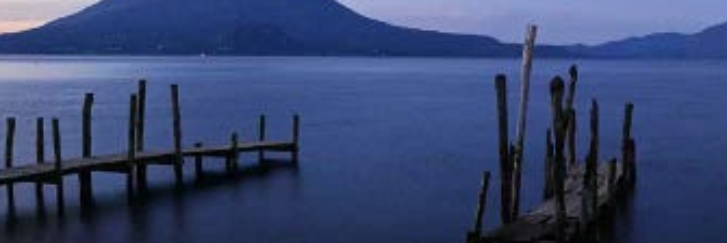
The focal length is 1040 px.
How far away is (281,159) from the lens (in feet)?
130

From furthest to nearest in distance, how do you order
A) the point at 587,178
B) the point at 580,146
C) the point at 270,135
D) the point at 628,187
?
the point at 270,135 > the point at 580,146 > the point at 628,187 > the point at 587,178

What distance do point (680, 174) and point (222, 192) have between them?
15823mm

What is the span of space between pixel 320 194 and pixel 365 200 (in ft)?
6.05

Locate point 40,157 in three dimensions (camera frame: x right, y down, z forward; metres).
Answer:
(-8.70, 0.97, 30.27)

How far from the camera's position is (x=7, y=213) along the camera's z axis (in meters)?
26.8

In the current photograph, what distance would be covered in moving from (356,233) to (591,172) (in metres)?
5.67

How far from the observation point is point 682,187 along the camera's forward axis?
3221 centimetres

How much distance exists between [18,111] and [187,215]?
50.6 metres

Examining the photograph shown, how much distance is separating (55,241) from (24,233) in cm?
132

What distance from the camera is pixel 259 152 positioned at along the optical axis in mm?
40162

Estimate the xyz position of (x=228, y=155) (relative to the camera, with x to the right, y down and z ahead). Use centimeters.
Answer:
(-433, 110, 3544)

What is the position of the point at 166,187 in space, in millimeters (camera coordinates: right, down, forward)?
(-5687, 1940, 31908)

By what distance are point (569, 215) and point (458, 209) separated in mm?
6443

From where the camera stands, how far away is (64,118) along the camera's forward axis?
66304 millimetres

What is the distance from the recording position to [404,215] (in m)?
26.9

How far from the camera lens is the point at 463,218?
26.3 metres

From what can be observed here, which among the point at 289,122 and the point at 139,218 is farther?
the point at 289,122

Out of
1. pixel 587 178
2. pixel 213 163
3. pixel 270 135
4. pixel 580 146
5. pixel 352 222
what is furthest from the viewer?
pixel 270 135

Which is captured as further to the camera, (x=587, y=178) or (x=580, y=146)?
(x=580, y=146)

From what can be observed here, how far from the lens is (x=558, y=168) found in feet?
64.2

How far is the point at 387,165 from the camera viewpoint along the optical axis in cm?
3891

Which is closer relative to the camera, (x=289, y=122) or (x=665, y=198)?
(x=665, y=198)
